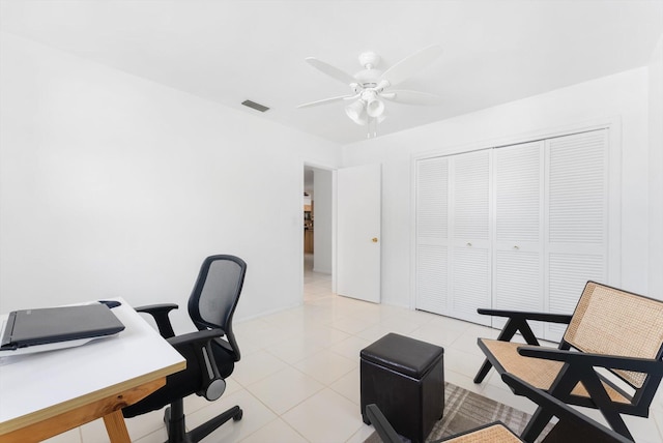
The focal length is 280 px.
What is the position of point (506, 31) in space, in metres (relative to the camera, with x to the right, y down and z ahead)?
(1.22, -1.33, 1.97)

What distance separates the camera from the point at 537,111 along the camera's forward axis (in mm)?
2934

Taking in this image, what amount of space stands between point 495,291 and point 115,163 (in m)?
4.05

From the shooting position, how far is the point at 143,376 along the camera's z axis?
2.83 feet

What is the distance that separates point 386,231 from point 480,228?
1276 mm

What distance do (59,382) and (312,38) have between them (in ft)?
7.45

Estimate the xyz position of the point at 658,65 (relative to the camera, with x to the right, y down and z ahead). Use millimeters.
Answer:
(2474, -1180, 2137)

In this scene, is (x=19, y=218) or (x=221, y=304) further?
(x=19, y=218)

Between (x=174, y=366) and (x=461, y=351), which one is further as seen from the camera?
(x=461, y=351)

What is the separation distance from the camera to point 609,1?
5.61 feet

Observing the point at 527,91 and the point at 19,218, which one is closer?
the point at 19,218

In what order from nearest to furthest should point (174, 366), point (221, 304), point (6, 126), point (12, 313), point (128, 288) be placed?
point (174, 366)
point (12, 313)
point (221, 304)
point (6, 126)
point (128, 288)

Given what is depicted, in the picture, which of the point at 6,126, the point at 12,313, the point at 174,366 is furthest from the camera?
the point at 6,126

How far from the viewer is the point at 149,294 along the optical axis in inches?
105

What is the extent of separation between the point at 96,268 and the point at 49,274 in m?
0.28

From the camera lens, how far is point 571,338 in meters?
1.78

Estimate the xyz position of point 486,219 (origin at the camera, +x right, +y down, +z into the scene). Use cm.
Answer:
(180, -2, 329)

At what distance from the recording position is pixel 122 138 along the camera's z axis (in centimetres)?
251

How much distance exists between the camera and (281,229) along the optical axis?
12.5 ft

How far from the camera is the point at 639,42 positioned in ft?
6.88

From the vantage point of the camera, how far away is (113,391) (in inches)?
31.7

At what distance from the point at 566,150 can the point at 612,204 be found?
2.09 feet

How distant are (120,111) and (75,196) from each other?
2.72ft
